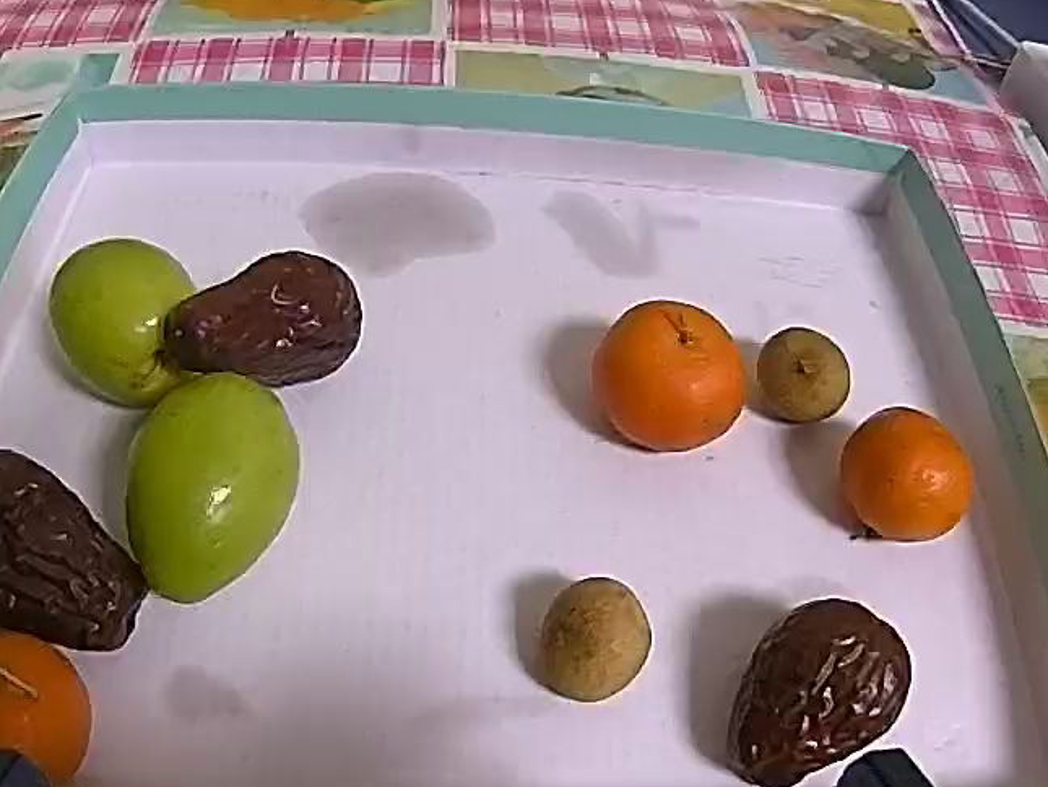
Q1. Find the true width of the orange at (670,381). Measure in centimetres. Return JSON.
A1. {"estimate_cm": 3.8}

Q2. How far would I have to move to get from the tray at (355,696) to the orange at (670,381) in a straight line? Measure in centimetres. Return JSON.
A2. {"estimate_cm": 10.6}

